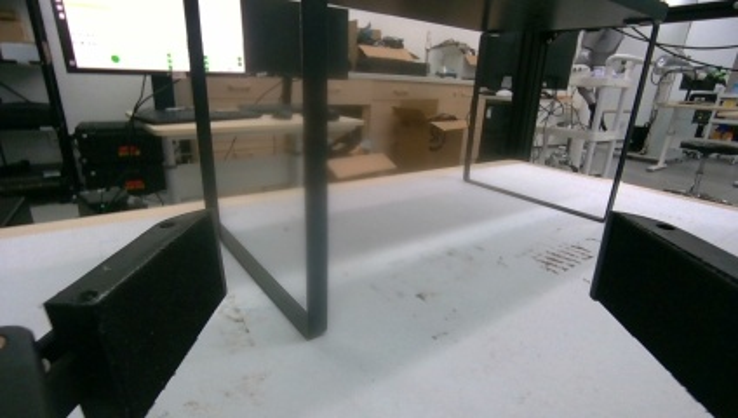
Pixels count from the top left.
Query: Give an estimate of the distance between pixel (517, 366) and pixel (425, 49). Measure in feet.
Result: Approximately 11.2 ft.
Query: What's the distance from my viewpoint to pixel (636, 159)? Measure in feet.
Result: It's about 15.2 ft away.
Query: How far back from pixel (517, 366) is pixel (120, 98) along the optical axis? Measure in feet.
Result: Close to 7.8 ft.
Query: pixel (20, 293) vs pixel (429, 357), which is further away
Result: Farther: pixel (20, 293)
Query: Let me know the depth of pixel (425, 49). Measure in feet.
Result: It's about 10.7 ft away.
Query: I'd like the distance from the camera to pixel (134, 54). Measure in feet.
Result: It's about 4.3 ft away.
